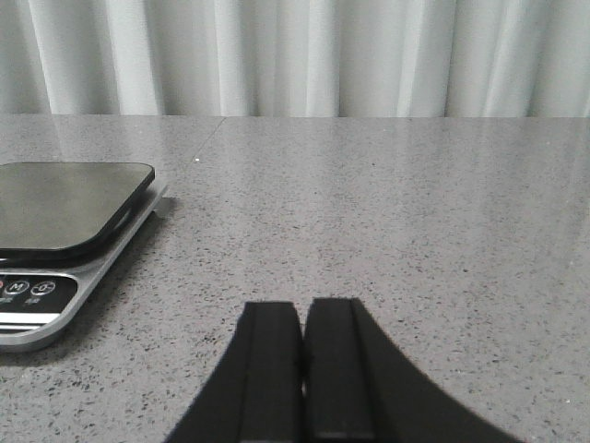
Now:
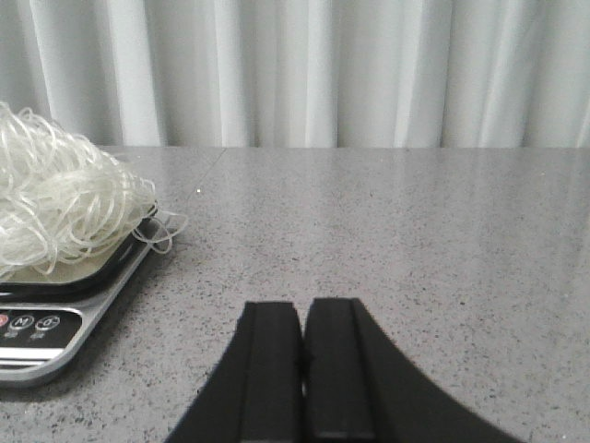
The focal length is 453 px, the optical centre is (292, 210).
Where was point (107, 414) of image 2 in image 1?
[105, 378]
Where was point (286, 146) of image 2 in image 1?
[286, 115]
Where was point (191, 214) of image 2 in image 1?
[189, 183]
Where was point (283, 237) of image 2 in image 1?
[283, 206]
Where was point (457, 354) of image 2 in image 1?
[460, 320]
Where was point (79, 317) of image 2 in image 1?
[75, 282]
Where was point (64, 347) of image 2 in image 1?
[60, 312]
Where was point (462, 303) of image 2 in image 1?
[465, 270]
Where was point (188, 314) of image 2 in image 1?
[187, 280]
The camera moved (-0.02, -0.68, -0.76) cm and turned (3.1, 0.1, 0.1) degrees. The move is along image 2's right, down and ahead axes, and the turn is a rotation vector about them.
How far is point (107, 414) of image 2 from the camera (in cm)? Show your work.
Match in image 1: (105, 378)
Lens distortion: small
Corrected for the turn = (105, 378) rotated by (-3.1, -0.1, -0.1) degrees = (100, 407)
Parallax in x = 100 - 107 = -7 px, too small to triangulate
Depth: about 22.3 cm
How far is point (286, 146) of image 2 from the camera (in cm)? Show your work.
Match in image 1: (286, 115)
Lens distortion: small
Corrected for the turn = (286, 115) rotated by (-3.1, -0.1, -0.1) degrees = (285, 140)
Parallax in y = 140 - 146 = -6 px, too small to triangulate
Depth: about 74.2 cm
